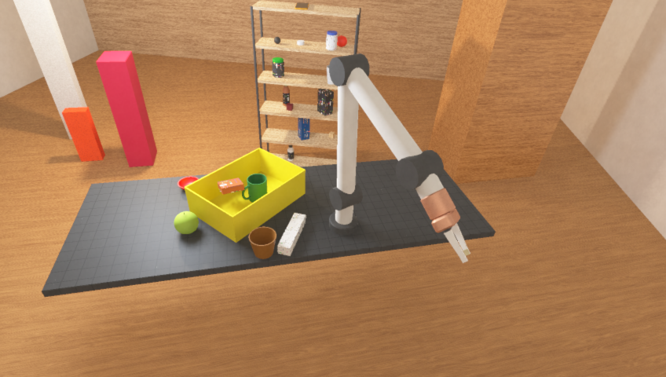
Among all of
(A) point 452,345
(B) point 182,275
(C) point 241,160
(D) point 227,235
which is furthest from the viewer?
(A) point 452,345

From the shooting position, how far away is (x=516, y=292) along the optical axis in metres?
2.044

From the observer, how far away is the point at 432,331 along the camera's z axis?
5.980 feet

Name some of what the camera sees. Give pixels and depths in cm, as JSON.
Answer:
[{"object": "mug", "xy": [255, 189], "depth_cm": 147.8}, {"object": "box", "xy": [230, 185], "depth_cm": 143.4}, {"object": "cup", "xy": [262, 239], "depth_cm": 132.2}]

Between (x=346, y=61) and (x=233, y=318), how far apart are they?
1.343 metres

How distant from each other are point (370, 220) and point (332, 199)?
209 millimetres

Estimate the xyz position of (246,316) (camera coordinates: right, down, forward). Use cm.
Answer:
(-42.1, 62.2, 183.4)

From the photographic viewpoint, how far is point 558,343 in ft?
5.932

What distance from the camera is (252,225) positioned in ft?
4.533

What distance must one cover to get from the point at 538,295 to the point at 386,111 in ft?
5.257

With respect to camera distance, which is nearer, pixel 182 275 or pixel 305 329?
pixel 182 275

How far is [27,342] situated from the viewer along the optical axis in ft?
5.478

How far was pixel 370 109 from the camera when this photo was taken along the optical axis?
1037 mm

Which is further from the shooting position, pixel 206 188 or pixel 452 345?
pixel 452 345

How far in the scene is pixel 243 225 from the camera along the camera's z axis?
1.338m

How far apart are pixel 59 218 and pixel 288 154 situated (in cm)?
153.0

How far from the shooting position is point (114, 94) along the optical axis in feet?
8.086

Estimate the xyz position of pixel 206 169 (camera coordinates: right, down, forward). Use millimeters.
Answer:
(-947, -144, 2825)
